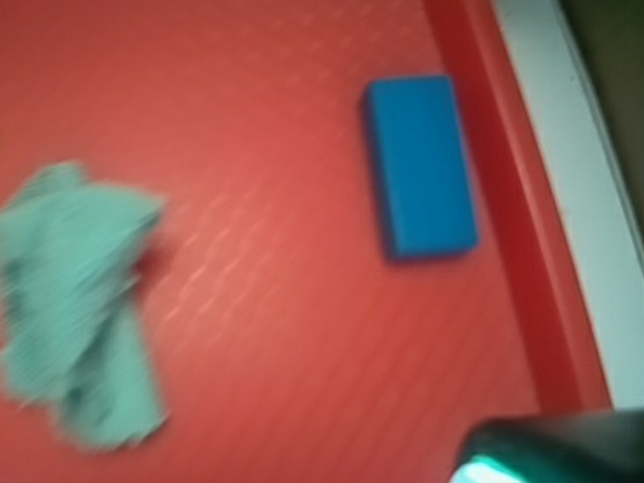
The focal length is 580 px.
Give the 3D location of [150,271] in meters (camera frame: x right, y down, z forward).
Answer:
(-0.058, 0.009, 0.192)

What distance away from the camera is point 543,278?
0.203 m

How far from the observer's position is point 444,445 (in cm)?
19.9

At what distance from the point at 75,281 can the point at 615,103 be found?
20.9 cm

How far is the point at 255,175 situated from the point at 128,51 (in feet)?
0.214

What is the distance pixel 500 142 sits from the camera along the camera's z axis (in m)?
0.209

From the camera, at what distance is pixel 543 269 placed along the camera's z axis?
20.2cm

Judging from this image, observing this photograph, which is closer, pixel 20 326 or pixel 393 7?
pixel 20 326

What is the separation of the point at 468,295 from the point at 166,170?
116 mm

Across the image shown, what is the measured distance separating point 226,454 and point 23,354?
7.3cm

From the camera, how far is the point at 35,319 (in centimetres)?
15.2

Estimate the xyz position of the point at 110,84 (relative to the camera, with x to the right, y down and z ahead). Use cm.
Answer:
(-7.5, -5.7, 20.3)

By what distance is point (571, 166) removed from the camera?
0.234 m

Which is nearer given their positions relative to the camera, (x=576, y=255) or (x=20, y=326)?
(x=20, y=326)

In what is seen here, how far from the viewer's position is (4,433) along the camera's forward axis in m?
0.170

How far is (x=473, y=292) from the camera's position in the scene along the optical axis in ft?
0.697

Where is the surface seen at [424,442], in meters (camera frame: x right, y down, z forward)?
(0.036, 0.069, 0.198)

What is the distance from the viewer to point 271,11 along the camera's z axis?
0.221 metres

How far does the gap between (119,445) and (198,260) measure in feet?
0.222

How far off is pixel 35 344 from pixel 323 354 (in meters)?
0.094
